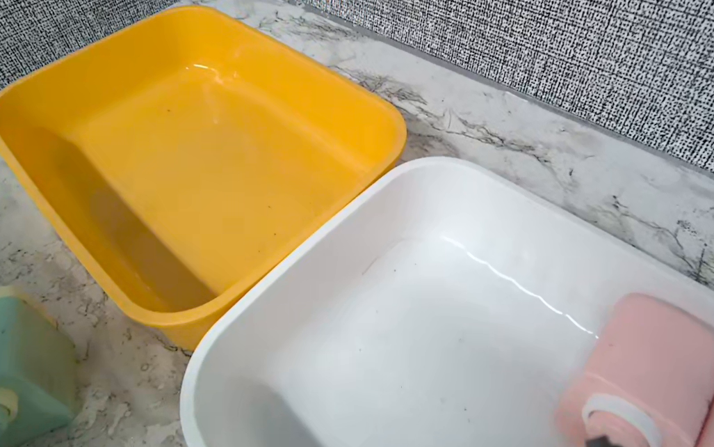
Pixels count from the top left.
I need to know which is nearer the camera, the stored pink sharpeners at (x=651, y=361) or the spot at (x=516, y=175).

the stored pink sharpeners at (x=651, y=361)

How far away from the viewer does the spot at (x=630, y=42) sit?

roughly 44.9 centimetres

Please report the distance between the lens and the spot at (x=584, y=277).

roughly 31.4 centimetres

Tell me which of the spot at (x=659, y=411) and the spot at (x=702, y=26) is more distant from the lens.

the spot at (x=702, y=26)

Which one is less deep in the scene, the spot at (x=190, y=225) or the spot at (x=483, y=65)?

the spot at (x=190, y=225)

How far off is the stored pink sharpeners at (x=651, y=361) from the spot at (x=702, y=26)?

roughly 32.1 centimetres

